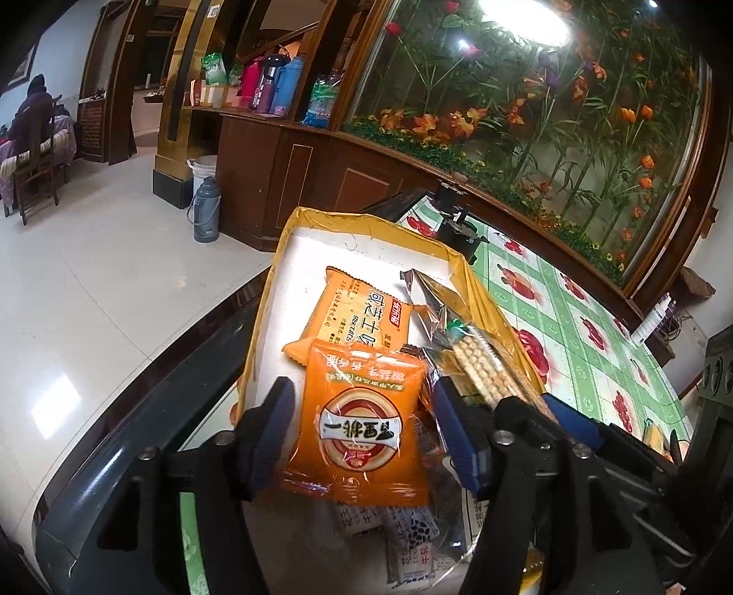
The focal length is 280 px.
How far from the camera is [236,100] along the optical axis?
4.088 ft

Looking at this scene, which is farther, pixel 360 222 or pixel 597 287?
pixel 597 287

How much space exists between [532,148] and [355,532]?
1.445 meters

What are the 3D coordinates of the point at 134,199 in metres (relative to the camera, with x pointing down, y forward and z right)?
(-0.840, 1.516, -1.774)

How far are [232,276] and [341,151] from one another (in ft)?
2.685

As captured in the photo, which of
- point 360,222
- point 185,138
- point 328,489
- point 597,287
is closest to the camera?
point 328,489

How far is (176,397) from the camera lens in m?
0.128

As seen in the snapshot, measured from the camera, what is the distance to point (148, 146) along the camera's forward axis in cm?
236.3

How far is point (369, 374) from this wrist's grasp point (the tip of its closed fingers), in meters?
0.010

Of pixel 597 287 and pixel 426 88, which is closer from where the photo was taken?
pixel 426 88

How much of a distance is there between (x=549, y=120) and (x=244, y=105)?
1652 mm

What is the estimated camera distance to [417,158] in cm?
116.1

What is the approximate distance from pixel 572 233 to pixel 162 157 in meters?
2.617

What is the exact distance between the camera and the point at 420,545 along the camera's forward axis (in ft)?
0.306

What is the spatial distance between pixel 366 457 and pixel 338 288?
0.122 meters

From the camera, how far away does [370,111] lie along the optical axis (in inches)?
44.60

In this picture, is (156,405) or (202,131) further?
(202,131)

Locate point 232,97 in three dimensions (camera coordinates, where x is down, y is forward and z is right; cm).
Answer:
(-128.7, 122.0, -80.5)

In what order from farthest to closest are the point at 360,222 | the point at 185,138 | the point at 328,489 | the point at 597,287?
the point at 185,138 → the point at 597,287 → the point at 360,222 → the point at 328,489

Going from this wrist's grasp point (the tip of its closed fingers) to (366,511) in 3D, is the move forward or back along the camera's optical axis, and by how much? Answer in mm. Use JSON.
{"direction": "back", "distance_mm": 26}

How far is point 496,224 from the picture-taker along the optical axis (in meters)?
1.162

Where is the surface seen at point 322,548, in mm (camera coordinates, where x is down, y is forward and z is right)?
(113, 95, -20)

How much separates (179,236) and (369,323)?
5.499 ft

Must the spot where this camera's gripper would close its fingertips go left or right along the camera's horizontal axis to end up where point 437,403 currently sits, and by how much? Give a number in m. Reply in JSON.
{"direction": "right", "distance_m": 0.031}

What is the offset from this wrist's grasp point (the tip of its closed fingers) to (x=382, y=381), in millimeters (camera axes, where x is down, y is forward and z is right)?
(2, 9, 10)

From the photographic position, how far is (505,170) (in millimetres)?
1091

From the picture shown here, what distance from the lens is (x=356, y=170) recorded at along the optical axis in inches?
48.83
